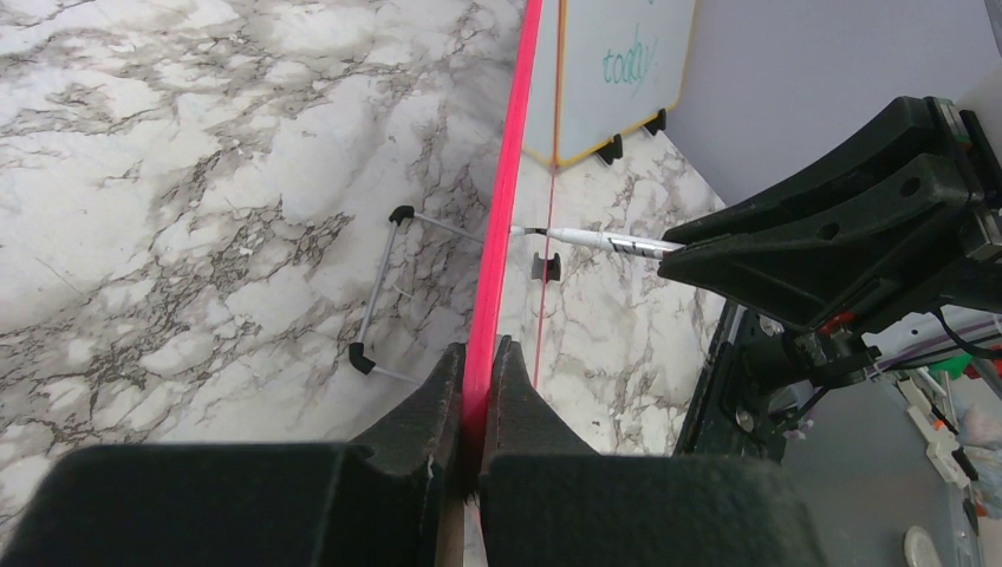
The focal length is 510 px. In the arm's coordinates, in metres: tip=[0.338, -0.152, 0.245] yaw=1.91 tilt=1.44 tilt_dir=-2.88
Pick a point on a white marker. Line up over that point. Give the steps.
White marker: pixel (652, 248)
Where the gripper would land: (303, 483)
Error right in the picture ≈ 0.117 m
Error up in the picture ≈ 0.097 m
Picture right, in the arm's axes = (cos(yaw), sin(yaw)) = (cos(1.91), sin(1.91)) = (-0.333, 0.943)
Picture up, in the arm's axes = (-sin(yaw), cos(yaw)) = (-0.943, -0.333)
Move = error right * picture right + error up * picture up = 0.117 * (-0.333, 0.943) + 0.097 * (-0.943, -0.333) = (-0.130, 0.078) m
Target = tip + move = (0.338, -0.152) + (-0.130, 0.078) = (0.208, -0.074) m
Distance to move = sqrt((-0.130)^2 + 0.078^2) = 0.152 m
Lined up before the move (within 0.02 m)? 0.152 >= 0.02, so no
